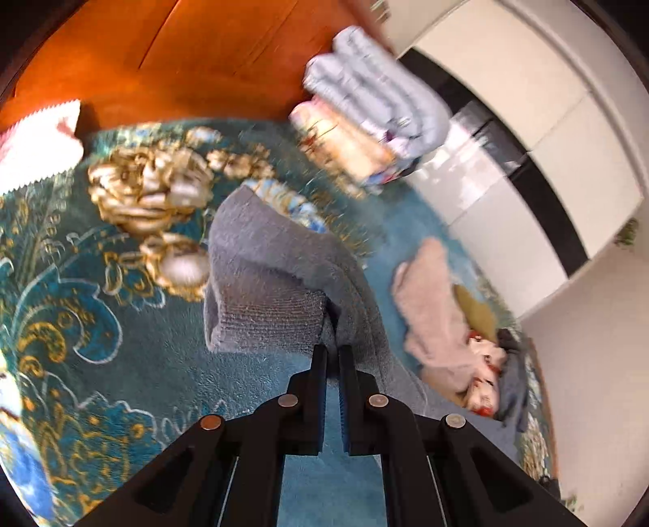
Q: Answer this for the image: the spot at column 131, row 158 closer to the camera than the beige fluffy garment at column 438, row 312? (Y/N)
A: Y
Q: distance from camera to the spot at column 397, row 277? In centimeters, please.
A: 50.2 centimeters
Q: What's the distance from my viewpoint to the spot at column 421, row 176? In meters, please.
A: 1.472 meters
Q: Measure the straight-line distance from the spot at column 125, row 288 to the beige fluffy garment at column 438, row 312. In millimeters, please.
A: 457 millimeters
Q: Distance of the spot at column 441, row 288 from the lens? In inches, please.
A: 18.1 inches
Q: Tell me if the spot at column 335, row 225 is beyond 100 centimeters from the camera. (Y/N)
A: N
